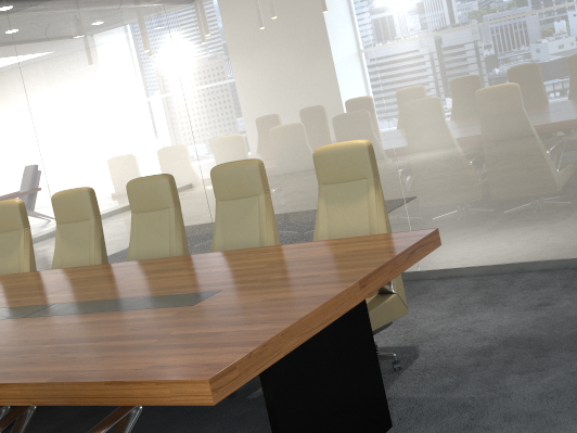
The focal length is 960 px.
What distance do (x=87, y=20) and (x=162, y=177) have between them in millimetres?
2989

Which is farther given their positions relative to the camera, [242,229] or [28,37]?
[28,37]

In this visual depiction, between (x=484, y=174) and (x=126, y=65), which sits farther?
(x=126, y=65)

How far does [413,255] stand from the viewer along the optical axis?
5130 millimetres

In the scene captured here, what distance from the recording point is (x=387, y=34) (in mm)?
7803

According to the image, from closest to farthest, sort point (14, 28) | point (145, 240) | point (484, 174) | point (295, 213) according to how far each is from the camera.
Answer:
point (145, 240)
point (484, 174)
point (295, 213)
point (14, 28)

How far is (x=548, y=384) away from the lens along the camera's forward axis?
5250 millimetres

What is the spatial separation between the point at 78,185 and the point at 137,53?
162 cm

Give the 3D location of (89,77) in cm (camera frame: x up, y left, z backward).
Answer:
(138, 198, -947)

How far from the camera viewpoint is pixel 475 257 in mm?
7888

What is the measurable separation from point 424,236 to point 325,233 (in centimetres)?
123

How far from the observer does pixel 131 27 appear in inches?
357

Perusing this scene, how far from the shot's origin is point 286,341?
3.99 m

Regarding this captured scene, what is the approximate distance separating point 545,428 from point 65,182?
648cm

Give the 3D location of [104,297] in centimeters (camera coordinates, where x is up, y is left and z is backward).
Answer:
(-46, 105, -551)

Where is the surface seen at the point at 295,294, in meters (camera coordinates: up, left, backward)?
(-0.37, -0.03, -4.56)

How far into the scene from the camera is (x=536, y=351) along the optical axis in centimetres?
582

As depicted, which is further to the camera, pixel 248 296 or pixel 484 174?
pixel 484 174

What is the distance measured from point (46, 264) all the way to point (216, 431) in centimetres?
529

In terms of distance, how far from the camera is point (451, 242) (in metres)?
7.96

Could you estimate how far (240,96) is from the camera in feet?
28.3

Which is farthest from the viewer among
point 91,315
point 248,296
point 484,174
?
point 484,174

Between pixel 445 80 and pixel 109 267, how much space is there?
120 inches
